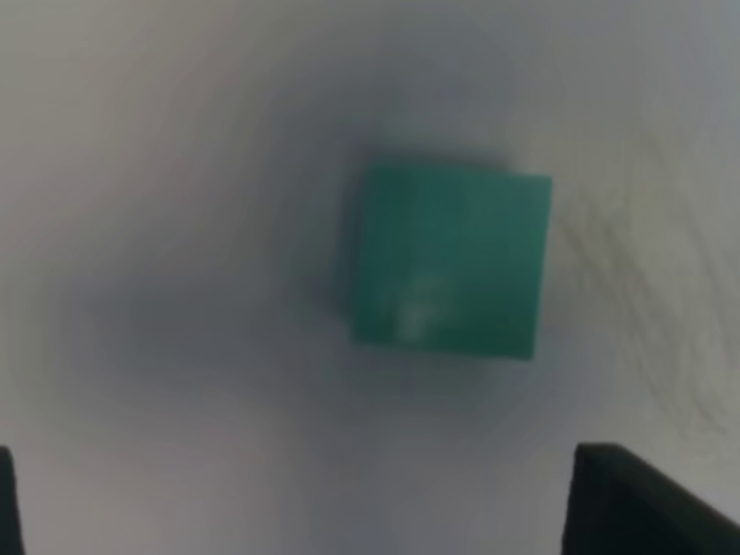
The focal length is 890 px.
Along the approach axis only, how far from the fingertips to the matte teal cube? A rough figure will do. The matte teal cube is 8cm ahead.
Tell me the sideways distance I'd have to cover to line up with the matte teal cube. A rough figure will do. Around 3cm right.
